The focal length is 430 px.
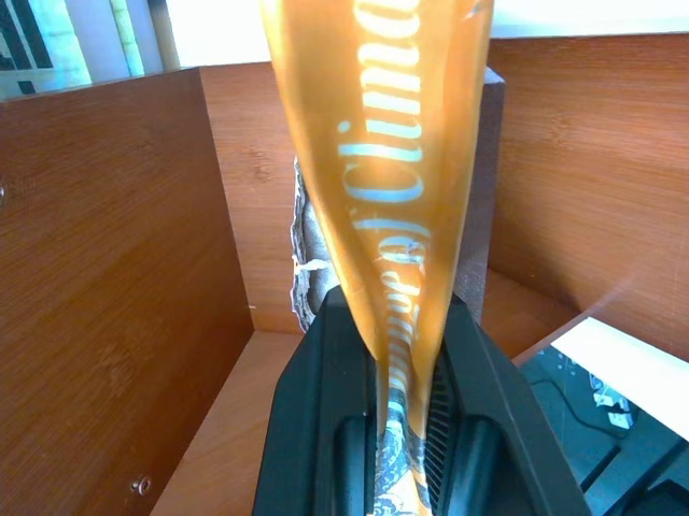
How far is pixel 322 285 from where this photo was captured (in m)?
0.098

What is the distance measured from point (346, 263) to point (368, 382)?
0.018m

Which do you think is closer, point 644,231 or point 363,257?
point 363,257

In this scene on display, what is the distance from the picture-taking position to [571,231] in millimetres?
286

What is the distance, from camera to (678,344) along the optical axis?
9.87 inches

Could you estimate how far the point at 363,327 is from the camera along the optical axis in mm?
67

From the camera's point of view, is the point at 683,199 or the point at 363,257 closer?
the point at 363,257

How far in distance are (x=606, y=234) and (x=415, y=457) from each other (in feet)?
0.802

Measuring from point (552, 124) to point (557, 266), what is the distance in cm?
9.9

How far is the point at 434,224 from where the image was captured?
0.062 meters

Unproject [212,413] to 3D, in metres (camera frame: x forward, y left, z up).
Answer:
(0.273, 0.085, -0.100)

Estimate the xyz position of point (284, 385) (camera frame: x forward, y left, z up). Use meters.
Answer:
(0.063, 0.009, -0.019)

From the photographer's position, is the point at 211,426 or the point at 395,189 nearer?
the point at 395,189

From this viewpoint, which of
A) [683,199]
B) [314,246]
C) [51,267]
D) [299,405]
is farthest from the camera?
[683,199]

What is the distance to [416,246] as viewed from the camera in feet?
0.206

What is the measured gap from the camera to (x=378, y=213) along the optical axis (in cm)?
6.2

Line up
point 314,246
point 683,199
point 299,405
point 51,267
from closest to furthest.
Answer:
point 299,405
point 314,246
point 51,267
point 683,199

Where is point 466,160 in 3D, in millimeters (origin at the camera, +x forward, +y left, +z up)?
(60, -17, 14)

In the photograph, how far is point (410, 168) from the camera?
6.0 cm

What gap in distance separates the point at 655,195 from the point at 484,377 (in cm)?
23.7

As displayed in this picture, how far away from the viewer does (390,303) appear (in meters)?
0.066

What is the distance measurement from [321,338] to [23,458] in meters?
0.158
